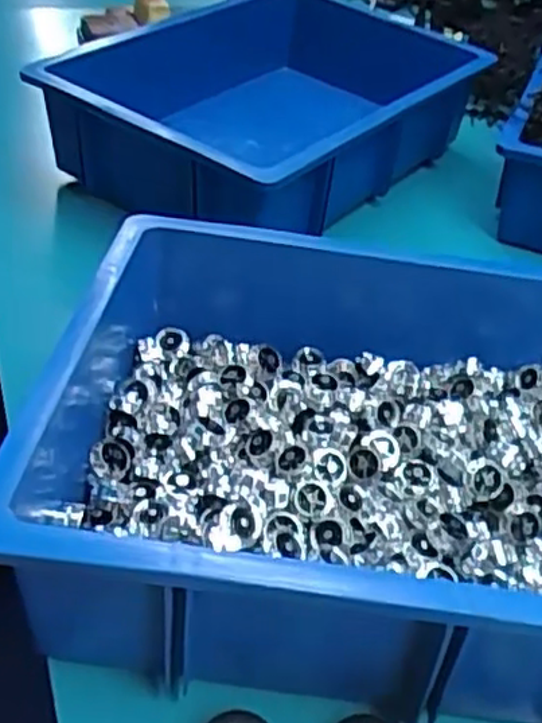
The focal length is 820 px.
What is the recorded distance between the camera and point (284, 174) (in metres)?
0.73

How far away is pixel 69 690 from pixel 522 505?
0.28m

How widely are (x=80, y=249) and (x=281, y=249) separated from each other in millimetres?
360

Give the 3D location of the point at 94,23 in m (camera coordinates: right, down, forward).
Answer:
(-0.318, -0.611, 1.482)

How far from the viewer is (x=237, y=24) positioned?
1183mm

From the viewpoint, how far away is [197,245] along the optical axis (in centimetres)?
63.4

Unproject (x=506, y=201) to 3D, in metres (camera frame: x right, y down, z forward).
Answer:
(0.250, -0.170, 0.861)

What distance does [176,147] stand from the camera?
76.4 centimetres

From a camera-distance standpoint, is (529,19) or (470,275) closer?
(470,275)

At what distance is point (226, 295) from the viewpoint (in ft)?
2.22

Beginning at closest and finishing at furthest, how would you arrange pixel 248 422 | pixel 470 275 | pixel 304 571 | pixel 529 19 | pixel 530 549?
pixel 304 571, pixel 530 549, pixel 248 422, pixel 470 275, pixel 529 19

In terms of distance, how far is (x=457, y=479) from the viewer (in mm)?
520

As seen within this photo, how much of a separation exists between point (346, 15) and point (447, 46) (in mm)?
170

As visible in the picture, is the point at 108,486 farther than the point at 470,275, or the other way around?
the point at 470,275

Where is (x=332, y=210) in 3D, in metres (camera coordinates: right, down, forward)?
(0.066, -0.161, 0.872)

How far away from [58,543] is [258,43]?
1.00 m

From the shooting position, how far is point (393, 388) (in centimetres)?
58.3

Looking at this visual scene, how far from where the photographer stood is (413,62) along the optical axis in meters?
1.12

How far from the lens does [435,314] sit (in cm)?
65.1

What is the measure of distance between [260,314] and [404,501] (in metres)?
0.24

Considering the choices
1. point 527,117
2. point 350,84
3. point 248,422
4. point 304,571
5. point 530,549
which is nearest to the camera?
point 304,571

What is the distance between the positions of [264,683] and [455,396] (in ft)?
0.80
